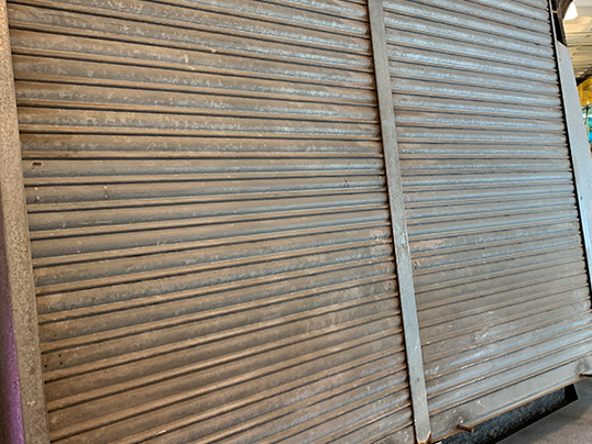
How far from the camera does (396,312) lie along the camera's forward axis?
8.08ft

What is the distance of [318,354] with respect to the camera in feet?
7.22

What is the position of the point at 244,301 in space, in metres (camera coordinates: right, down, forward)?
(-0.17, 0.28, 2.04)

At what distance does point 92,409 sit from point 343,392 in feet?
3.07

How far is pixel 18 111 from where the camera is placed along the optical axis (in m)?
1.67

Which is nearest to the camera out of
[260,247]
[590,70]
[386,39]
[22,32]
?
[22,32]

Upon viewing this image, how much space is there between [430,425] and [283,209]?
1.18 m

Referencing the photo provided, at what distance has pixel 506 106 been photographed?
3.08 meters

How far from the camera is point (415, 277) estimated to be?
2572 millimetres

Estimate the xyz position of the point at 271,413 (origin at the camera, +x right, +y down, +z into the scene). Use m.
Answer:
(-0.08, 0.66, 2.05)

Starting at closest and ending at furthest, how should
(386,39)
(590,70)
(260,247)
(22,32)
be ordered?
(22,32), (260,247), (386,39), (590,70)

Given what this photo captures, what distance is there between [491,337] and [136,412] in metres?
1.77

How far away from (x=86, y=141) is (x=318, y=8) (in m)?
1.11

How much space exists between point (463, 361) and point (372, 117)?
4.02 feet

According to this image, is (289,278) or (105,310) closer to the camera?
(105,310)

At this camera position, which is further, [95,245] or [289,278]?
[289,278]

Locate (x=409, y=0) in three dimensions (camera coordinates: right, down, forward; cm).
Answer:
(55, -107, 266)

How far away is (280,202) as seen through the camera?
7.11 ft

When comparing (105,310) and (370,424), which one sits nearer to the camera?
(105,310)

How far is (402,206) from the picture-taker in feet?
8.32

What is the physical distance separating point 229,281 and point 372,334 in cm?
70

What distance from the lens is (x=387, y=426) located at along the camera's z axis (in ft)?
7.72

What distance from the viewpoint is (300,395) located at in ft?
6.99
